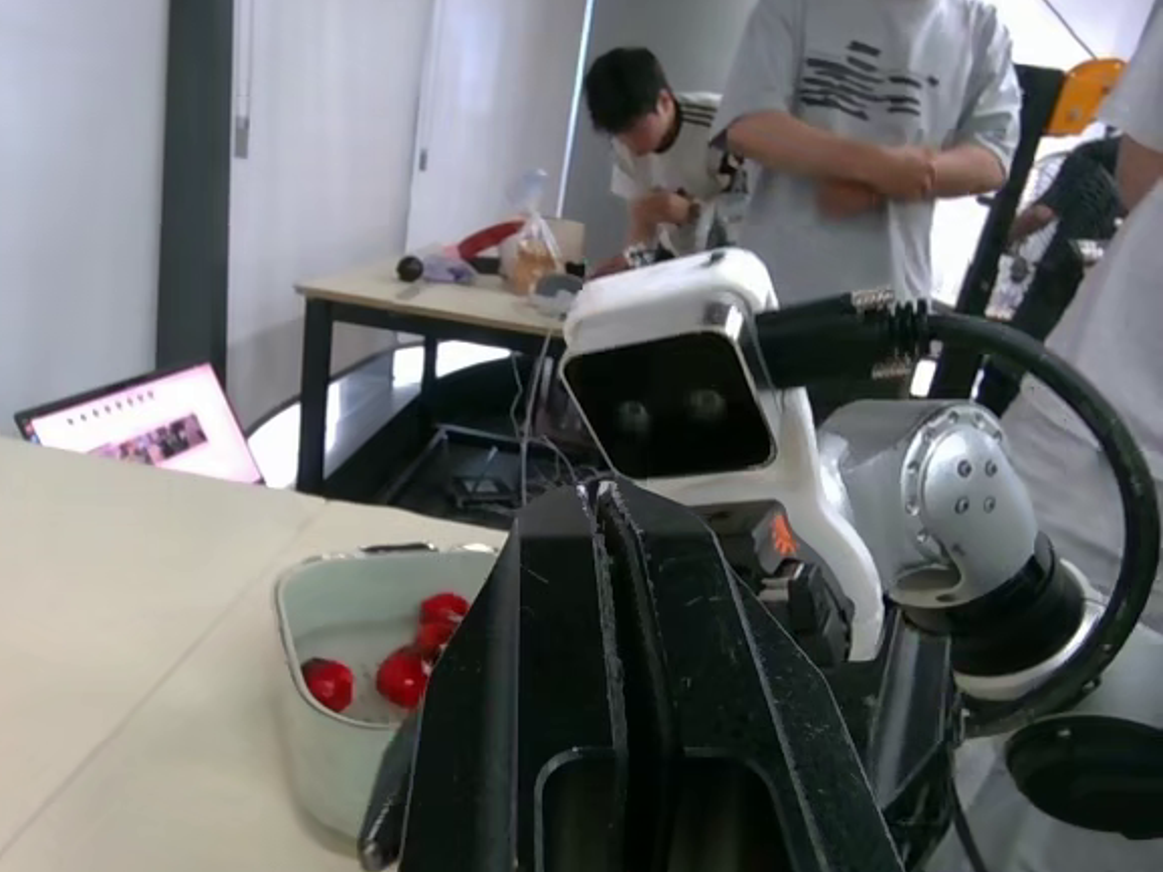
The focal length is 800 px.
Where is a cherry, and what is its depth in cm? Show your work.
Location: (404, 673)
Edge pixels: (391, 700), (416, 649)
Apparent span = √((416 − 391)² + (700 − 649)²) = 57 px
Physical span ≈ 2.7 cm
Distance = focal length × physical span / apparent span = 800 × 2.7 / 57 = 37.9 cm
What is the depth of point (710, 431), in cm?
17.6
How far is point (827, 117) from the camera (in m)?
1.14
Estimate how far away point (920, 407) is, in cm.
26.4
